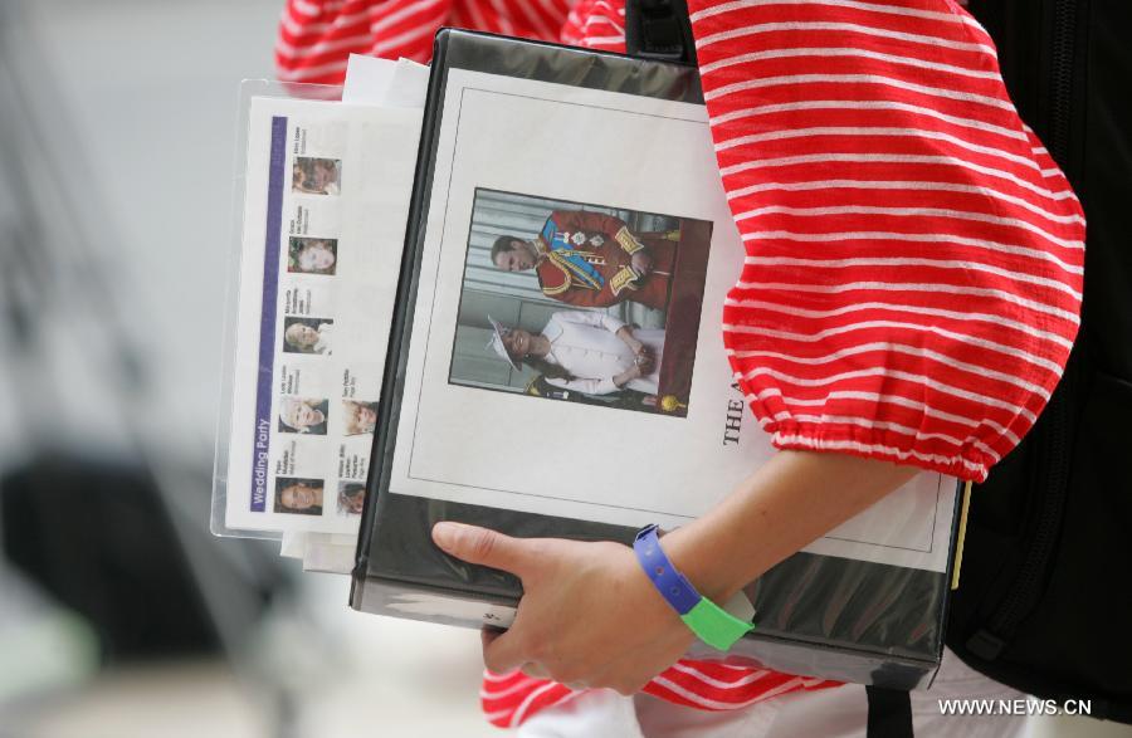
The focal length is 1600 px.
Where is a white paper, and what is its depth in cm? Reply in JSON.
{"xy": [590, 435], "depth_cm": 77.9}
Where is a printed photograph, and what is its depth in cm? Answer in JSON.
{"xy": [580, 302], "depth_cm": 77.9}
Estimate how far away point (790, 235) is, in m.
0.72
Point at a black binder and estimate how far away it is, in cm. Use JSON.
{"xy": [462, 592], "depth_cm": 79.2}
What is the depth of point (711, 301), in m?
0.78
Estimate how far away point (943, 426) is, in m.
0.70
